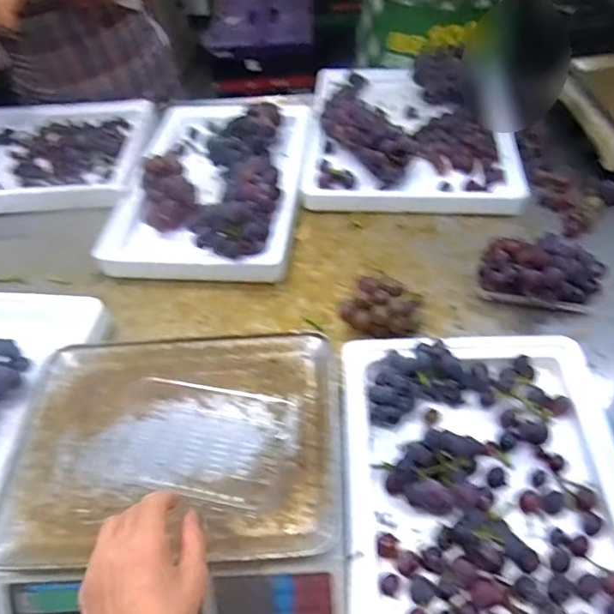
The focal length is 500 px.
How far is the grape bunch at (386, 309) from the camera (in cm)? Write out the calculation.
Opposite edges: (339, 305), (422, 305)
Actual span ≈ 11.7 cm
Span in pixels = 422 − 339 = 83 px
Distance from the camera = focal length × actual span / span in pixels = 500 × 11.7 / 83 = 70.5 cm
